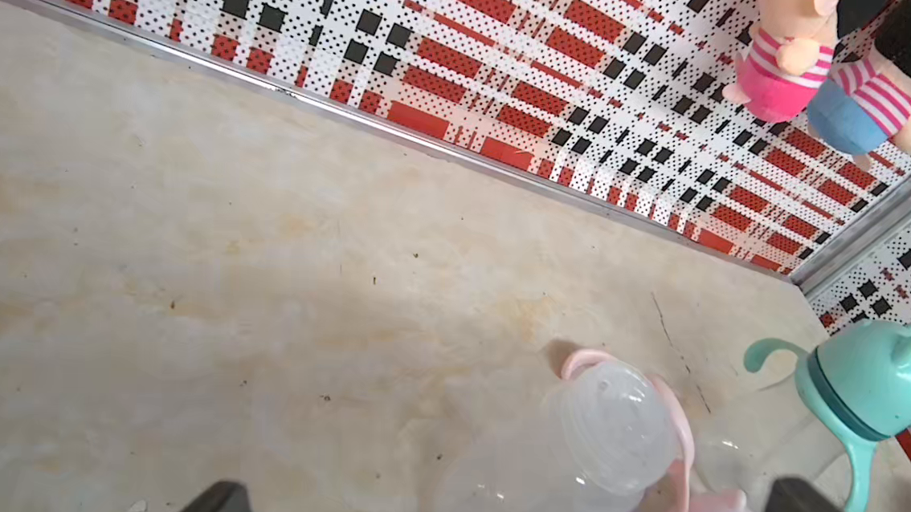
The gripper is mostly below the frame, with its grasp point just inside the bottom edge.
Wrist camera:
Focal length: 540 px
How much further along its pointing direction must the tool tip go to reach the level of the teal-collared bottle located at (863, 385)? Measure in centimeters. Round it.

21 cm

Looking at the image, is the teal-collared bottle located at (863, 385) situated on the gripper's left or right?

right

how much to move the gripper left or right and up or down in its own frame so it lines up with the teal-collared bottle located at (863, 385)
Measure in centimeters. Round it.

right 24 cm, then down 18 cm

